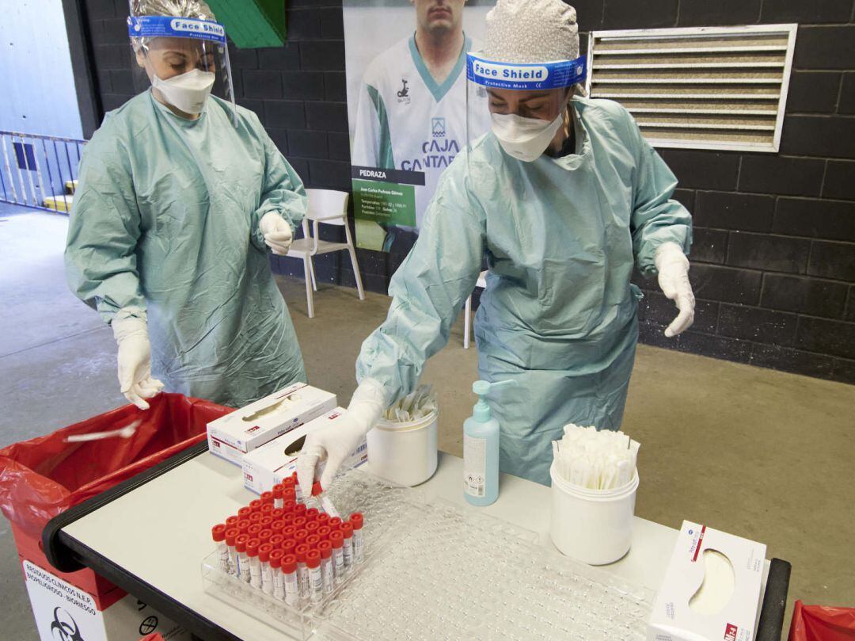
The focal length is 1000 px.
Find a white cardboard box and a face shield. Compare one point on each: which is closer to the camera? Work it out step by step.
White cardboard box: pixel (266, 420), depth ~ 178.3 cm
Face shield: pixel (520, 102), depth ~ 160.2 cm
Compare the depths: 160.2 < 178.3
Answer: face shield
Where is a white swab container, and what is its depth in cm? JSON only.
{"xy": [591, 520], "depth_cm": 144.7}
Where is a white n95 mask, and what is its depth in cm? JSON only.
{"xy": [524, 135], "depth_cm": 161.9}
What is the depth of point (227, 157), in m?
2.129
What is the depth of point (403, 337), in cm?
165.2
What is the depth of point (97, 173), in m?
1.947
